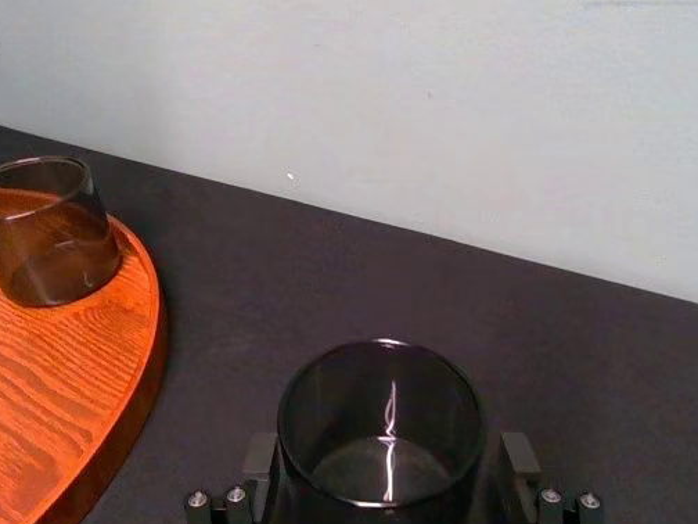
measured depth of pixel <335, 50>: 340 mm.
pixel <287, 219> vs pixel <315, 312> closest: Pixel <315, 312>.
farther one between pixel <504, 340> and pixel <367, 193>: Pixel <367, 193>.
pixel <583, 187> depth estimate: 311 mm.
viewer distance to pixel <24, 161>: 323 mm.
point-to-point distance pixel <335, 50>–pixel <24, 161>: 194 mm.
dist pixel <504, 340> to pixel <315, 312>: 105 mm.
